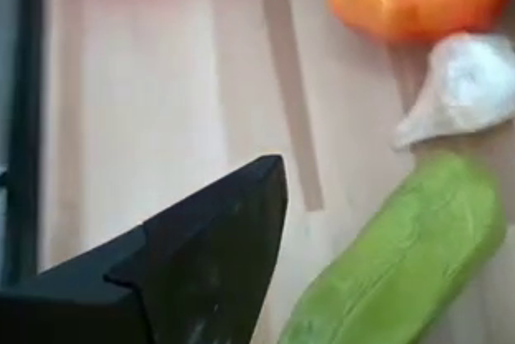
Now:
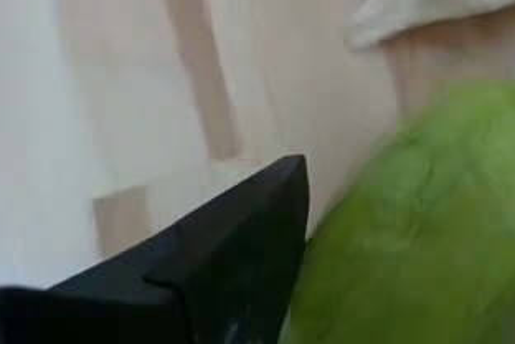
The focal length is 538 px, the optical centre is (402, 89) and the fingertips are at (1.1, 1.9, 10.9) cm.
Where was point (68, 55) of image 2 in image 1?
[226, 143]
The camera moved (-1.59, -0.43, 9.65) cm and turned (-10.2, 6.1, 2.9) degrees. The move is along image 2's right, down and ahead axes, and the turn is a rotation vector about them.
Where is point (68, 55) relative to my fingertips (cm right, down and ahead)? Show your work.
In image 1: (226, 143)
Lens distortion: small
With the camera's turn undone = (226, 143) rotated by (10.2, -6.1, -2.9) degrees = (161, 58)
Shift in x = 161 − 68 = 93 px
Pixels from centre = 161 − 402 = -241 px
Depth = (focal length × move right − pixels from centre × move ahead) ÷ shift = (538 × (-1.59) − (-241) × 9.65) ÷ 93 = (-855.42 − (-2325.65)) ÷ 93 = 1470.23 ÷ 93 = 15.8 cm
Right of the camera = (x − centre x) × depth ÷ focal length = (68 − 402) × 15.8 ÷ 538 = -9.8 cm
Down from the camera = (y − centre y) × depth ÷ focal length = (55 − 89) × 15.8 ÷ 538 = -1.0 cm
From the fingertips = (right, down, depth) − fingertips = (-9.8, -1.0, 15.8) − (1.1, 1.9, 10.9) = (-10.9, -2.9, 4.9) cm
Between the fingers? no
